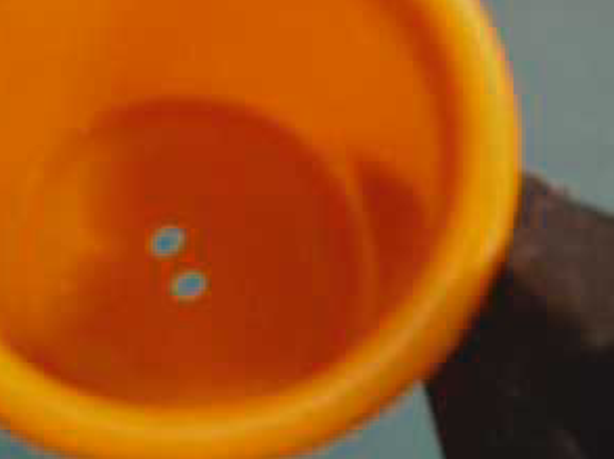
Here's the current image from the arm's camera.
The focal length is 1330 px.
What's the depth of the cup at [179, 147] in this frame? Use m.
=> Approximately 0.159 m.
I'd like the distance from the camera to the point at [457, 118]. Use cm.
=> Approximately 12.1 cm.
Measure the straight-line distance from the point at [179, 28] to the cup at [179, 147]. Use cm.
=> Approximately 1.9 cm.
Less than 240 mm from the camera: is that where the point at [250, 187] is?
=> Yes.
